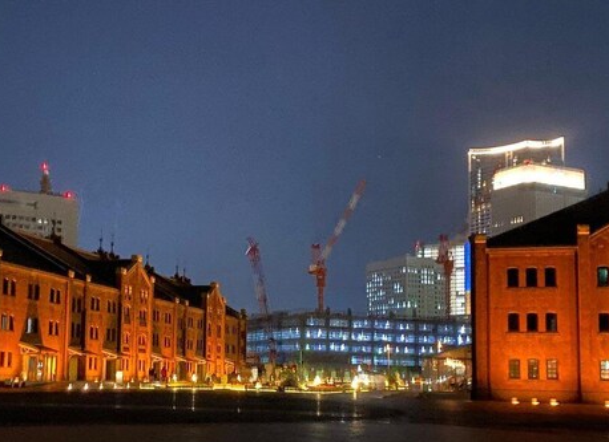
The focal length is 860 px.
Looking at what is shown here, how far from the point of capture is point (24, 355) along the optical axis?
6938 centimetres

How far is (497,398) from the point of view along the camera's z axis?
58088 mm

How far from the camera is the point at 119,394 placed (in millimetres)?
57686

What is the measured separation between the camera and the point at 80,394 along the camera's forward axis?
2203 inches

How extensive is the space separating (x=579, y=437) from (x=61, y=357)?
5702cm

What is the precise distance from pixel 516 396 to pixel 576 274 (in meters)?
8.89

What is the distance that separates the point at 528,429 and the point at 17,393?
36.2 m

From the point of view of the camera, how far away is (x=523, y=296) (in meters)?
58.7

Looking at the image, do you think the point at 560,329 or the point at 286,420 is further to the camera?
the point at 560,329

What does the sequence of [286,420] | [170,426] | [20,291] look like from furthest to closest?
[20,291] > [286,420] > [170,426]

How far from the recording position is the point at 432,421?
3323 cm

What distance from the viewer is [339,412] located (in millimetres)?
38983

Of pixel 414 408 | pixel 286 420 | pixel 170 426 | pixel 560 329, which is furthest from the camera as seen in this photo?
pixel 560 329

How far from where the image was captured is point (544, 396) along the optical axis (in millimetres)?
57089

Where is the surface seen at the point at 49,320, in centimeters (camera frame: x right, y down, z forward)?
(-2236, 873, 7360)

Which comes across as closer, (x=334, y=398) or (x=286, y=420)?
(x=286, y=420)

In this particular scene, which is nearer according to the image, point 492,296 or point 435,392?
point 492,296

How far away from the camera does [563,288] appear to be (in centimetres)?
5816

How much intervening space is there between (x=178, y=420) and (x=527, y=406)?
2691 centimetres

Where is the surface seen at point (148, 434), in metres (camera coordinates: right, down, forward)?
(-4.33, 5.95, 23.33)

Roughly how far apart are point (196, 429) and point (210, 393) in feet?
135

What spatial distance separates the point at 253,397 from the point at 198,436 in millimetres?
35465

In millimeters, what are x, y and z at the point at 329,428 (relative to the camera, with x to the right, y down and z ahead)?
(807, 6759, 27839)
